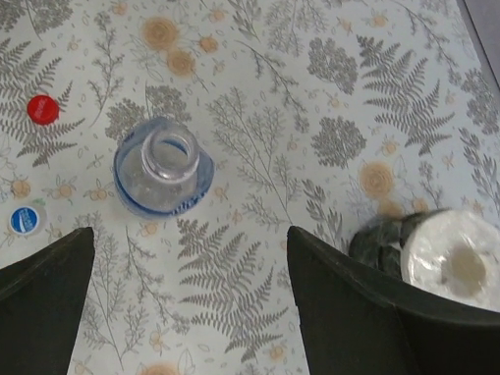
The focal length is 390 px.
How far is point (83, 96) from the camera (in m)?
0.41
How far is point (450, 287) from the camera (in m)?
0.30
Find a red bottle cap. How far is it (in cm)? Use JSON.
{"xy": [42, 109], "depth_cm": 38.7}
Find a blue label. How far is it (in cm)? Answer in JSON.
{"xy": [26, 219], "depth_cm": 36.7}
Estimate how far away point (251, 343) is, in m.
0.39
